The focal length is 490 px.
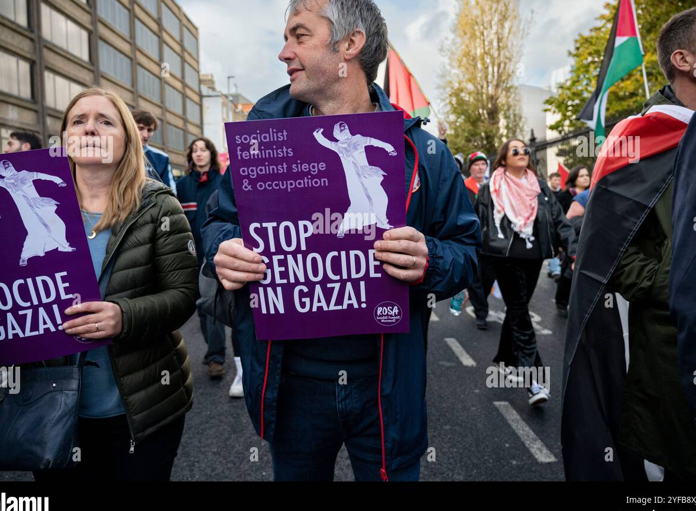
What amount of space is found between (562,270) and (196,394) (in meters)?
5.16

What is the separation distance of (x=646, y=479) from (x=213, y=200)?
6.50 ft

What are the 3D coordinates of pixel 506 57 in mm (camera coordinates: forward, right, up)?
(25282, 8126, 10181)

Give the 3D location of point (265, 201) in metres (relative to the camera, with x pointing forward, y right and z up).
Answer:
(1.36, -0.23, 0.15)

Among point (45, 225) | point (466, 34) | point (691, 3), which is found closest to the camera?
point (45, 225)

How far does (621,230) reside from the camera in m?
1.86

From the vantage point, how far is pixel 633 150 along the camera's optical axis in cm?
186

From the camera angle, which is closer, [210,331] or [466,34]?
[210,331]

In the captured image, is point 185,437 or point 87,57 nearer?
point 185,437

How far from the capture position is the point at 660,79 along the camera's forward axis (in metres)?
16.2

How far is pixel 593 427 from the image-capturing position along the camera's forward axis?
1.91 m

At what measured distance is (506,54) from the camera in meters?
25.3

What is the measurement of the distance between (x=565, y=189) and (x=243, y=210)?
8.60 meters

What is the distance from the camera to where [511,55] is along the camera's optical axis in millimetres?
25315

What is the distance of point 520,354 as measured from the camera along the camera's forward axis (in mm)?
4113

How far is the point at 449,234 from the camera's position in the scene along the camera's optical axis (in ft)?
5.35

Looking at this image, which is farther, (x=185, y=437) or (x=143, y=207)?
(x=185, y=437)

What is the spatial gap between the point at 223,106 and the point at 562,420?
66.7 metres

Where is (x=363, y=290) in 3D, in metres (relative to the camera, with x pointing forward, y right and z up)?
(1.45, 0.04, -0.10)

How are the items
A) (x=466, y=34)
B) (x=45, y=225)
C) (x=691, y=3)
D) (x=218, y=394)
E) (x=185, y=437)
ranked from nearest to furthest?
(x=45, y=225) < (x=185, y=437) < (x=218, y=394) < (x=691, y=3) < (x=466, y=34)

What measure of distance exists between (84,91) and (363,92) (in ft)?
3.49

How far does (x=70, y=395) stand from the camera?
5.18 ft

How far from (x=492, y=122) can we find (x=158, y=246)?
86.3 ft
